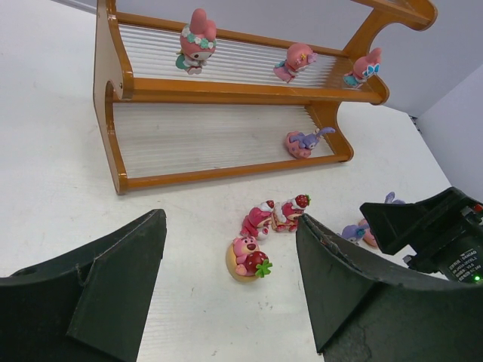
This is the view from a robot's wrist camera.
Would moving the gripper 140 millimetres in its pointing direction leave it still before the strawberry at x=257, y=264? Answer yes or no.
No.
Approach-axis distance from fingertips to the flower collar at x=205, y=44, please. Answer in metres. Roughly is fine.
0.26 metres.
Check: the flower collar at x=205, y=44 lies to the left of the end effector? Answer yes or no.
Yes.
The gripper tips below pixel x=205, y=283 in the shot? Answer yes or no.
No.
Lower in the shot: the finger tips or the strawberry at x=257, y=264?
The strawberry at x=257, y=264 is lower in the shot.
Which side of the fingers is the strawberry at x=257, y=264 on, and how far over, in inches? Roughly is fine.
Right 1 inch.
